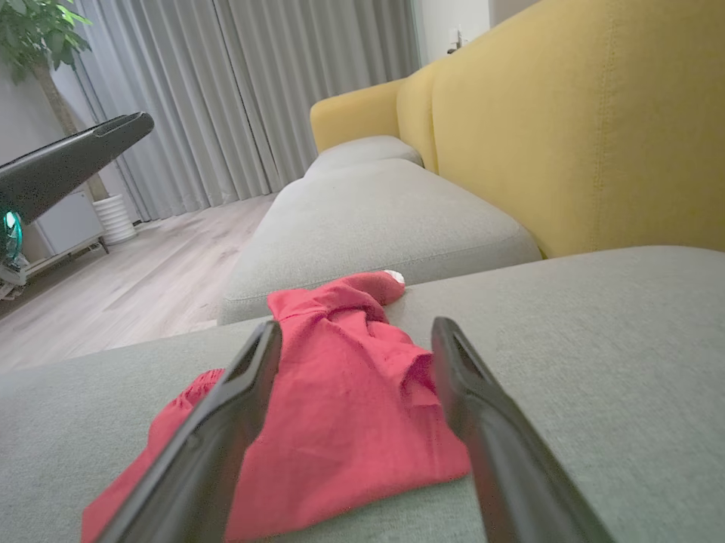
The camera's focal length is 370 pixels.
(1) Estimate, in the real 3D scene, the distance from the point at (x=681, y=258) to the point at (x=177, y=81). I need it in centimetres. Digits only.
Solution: 388.2
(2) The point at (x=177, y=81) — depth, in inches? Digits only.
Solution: 130.4
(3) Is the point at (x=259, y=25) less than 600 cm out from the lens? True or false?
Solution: true
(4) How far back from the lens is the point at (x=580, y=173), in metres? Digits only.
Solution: 0.529
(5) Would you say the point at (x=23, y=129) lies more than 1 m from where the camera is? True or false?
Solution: true
